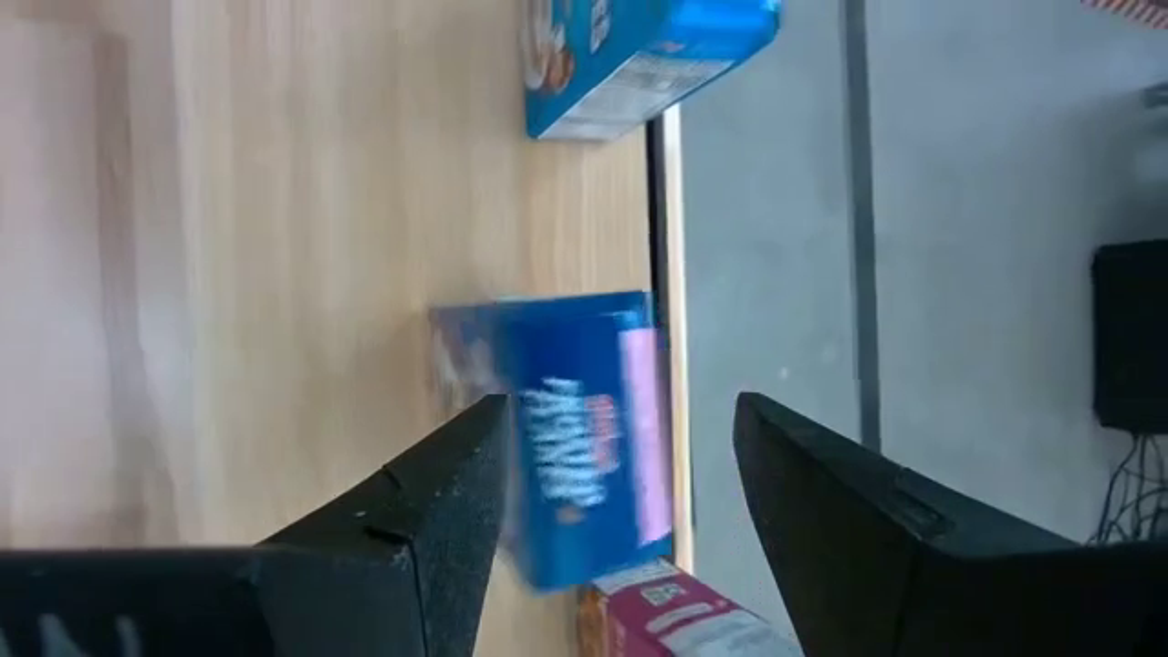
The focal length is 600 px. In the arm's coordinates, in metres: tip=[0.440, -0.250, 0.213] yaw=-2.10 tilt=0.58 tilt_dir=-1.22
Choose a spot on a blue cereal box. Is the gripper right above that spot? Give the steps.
Blue cereal box: pixel (575, 438)
Spot straight below the gripper: (564, 413)
Offset right in the picture ≈ 0.003 m
Offset up in the picture ≈ -0.007 m
Picture right, in the arm's axes = (cos(yaw), sin(yaw)) = (cos(-2.10), sin(-2.10)) = (-0.505, -0.863)
Picture up, in the arm's axes = (-sin(yaw), cos(yaw)) = (0.863, -0.505)
Move = offset right * picture right + offset up * picture up = 0.003 * (-0.505, -0.863) + (-0.007) * (0.863, -0.505) = (-0.008, 0.001) m
Target = tip + move = (0.440, -0.250) + (-0.008, 0.001) = (0.432, -0.249) m
Length of the move = sqrt((-0.008)^2 + 0.001^2) = 0.008 m
Lined up (within 0.02 m)? 0.008 < 0.02, so yes
